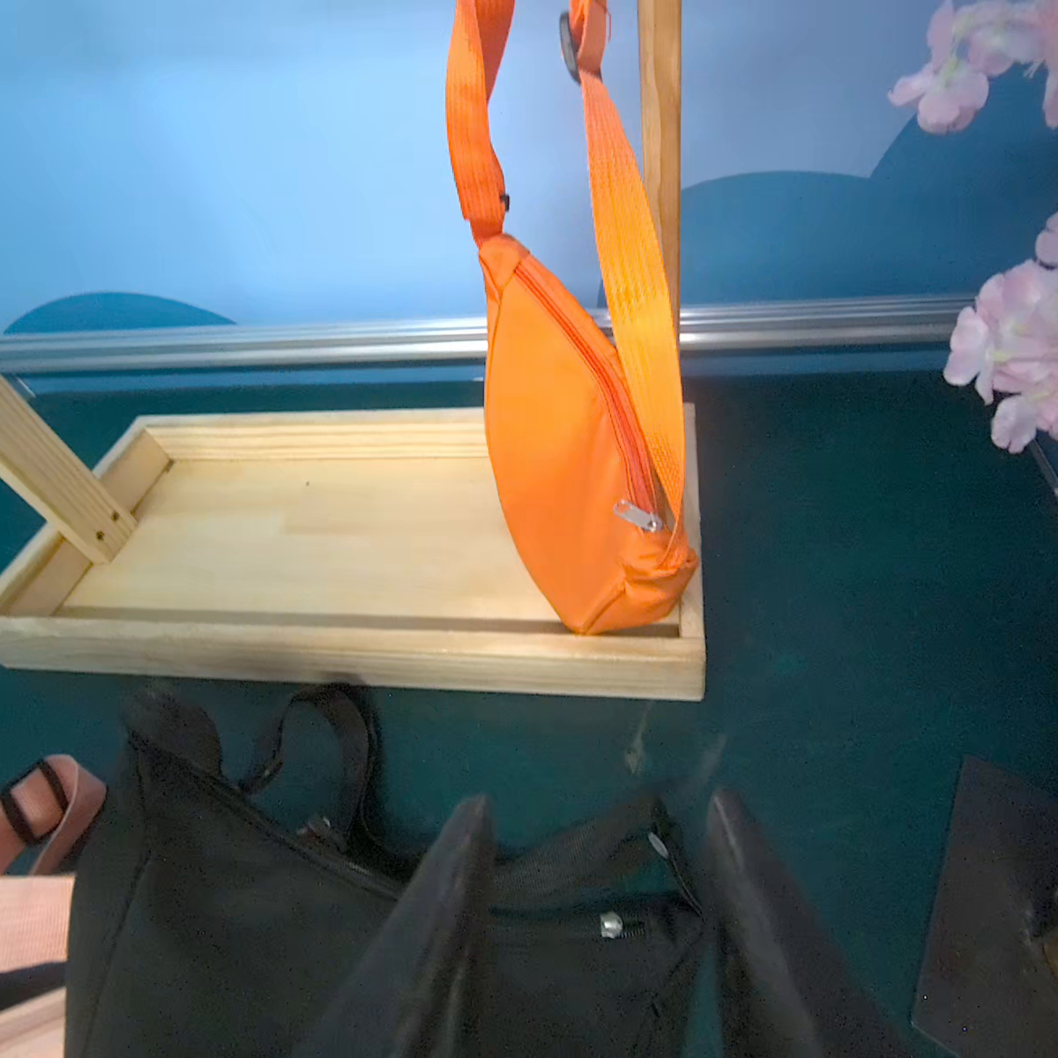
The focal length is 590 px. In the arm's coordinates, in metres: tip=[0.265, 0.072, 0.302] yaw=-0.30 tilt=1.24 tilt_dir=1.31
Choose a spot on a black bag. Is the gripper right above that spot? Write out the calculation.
Black bag: at (249, 915)
Spot straight below the gripper: (652, 1041)
Error right in the picture ≈ -0.208 m
Error up in the picture ≈ 0.043 m
Picture right, in the arm's axes = (cos(yaw), sin(yaw)) = (cos(-0.30), sin(-0.30)) = (0.955, -0.296)
Picture up, in the arm's axes = (-sin(yaw), cos(yaw)) = (0.296, 0.955)
Move = error right × picture right + error up × picture up = -0.208 × (0.955, -0.296) + 0.043 × (0.296, 0.955) = (-0.186, 0.103) m
Goal = tip + move = (0.265, 0.072) + (-0.186, 0.103) = (0.079, 0.175) m
Distance to move = √((-0.186)² + 0.103²) = 0.213 m
Lined up (within 0.02 m)? 0.213 ≥ 0.02, so no
